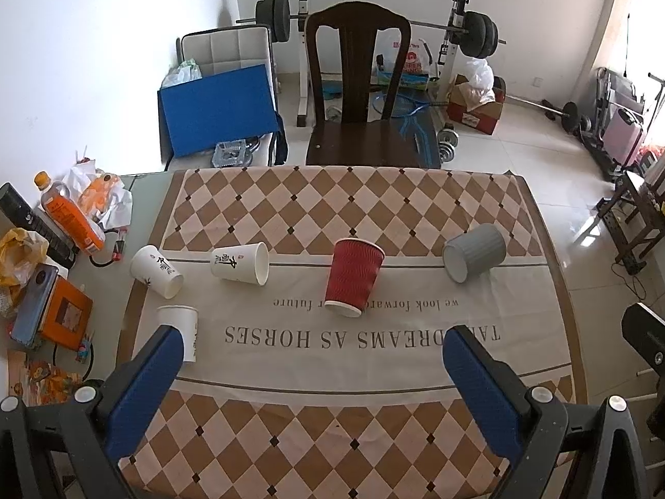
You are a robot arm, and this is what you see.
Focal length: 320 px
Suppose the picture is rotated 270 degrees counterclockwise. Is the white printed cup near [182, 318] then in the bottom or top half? top
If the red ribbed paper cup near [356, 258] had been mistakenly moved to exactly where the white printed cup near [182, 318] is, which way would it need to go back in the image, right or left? right
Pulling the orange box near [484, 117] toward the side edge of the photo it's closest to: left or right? right
